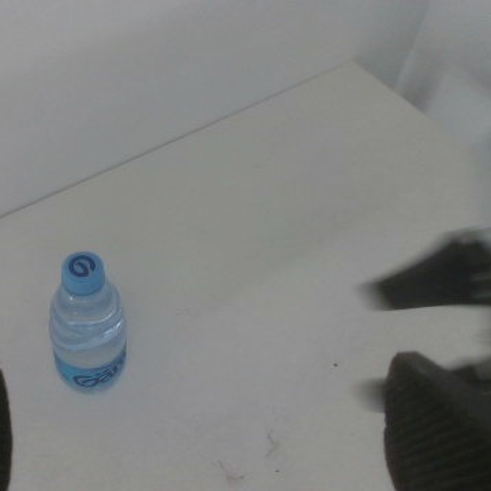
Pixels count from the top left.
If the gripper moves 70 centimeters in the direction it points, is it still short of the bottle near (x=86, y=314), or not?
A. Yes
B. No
B.
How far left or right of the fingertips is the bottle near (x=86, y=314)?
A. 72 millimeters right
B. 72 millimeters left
B.
